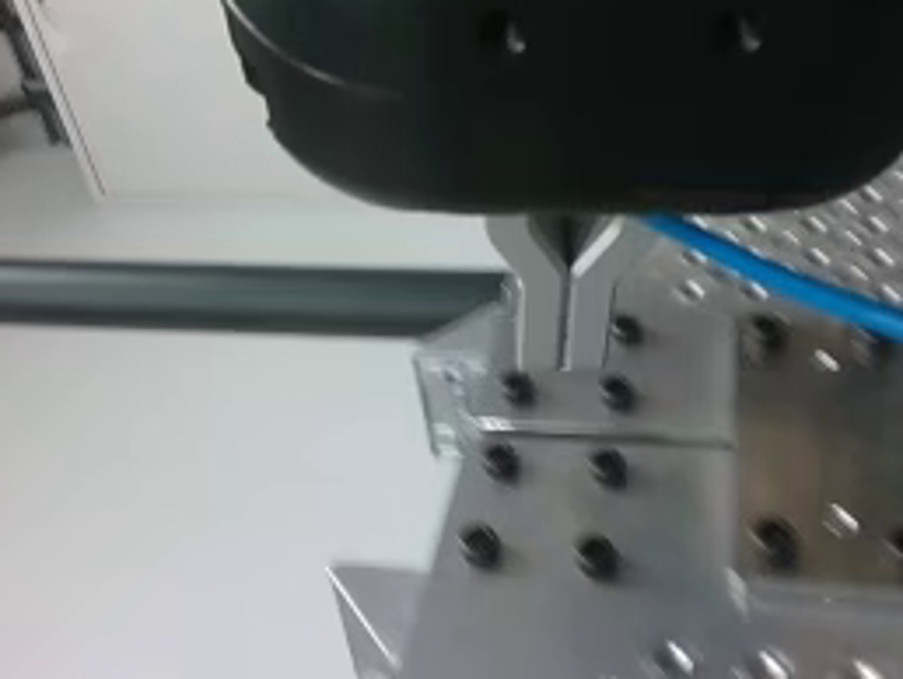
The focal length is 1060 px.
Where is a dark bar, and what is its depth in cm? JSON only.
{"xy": [299, 302], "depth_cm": 43.0}
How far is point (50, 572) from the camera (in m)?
1.217
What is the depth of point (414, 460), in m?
1.284
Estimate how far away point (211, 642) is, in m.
1.114
